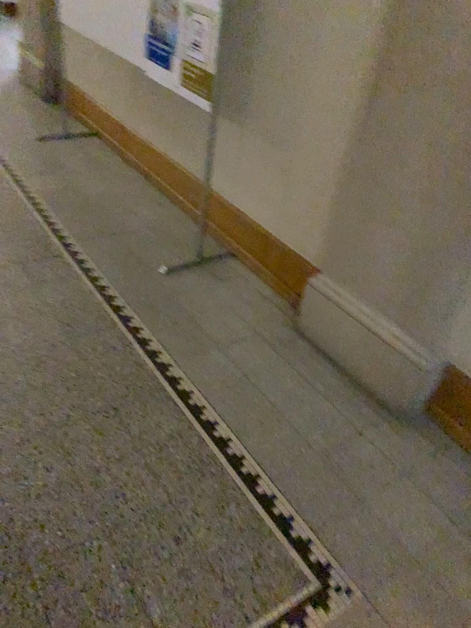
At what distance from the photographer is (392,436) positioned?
1.82 meters

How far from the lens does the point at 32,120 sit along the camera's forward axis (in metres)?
3.88

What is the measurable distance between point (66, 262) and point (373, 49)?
5.10ft

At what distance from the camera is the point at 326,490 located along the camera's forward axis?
160cm

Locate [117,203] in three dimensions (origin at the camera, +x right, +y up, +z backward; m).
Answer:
(-0.66, 0.59, -2.95)

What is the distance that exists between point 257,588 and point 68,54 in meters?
3.83

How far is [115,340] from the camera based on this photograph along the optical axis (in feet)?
6.61

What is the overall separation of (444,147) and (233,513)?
1220 mm

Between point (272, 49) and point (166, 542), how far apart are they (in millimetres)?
1880

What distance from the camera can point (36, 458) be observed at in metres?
1.55

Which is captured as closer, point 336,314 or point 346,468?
point 346,468

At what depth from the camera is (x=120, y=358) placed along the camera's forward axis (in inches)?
76.5

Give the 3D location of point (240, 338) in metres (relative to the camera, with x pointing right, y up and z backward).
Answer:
(0.02, -0.13, -2.13)

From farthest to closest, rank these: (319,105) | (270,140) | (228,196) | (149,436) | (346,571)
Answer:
1. (228,196)
2. (270,140)
3. (319,105)
4. (149,436)
5. (346,571)

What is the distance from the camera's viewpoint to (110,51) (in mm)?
2762

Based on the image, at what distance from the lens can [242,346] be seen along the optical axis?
2100mm

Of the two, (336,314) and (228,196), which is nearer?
(336,314)

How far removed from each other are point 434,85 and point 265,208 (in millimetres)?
1060

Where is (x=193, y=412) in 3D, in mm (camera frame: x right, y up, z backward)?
(-140, -360, -1782)

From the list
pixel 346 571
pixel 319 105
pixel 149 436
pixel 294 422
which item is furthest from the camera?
pixel 319 105

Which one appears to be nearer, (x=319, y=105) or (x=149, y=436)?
(x=149, y=436)

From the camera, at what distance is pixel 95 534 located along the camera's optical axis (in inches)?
54.4

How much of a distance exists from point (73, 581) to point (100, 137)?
10.2ft
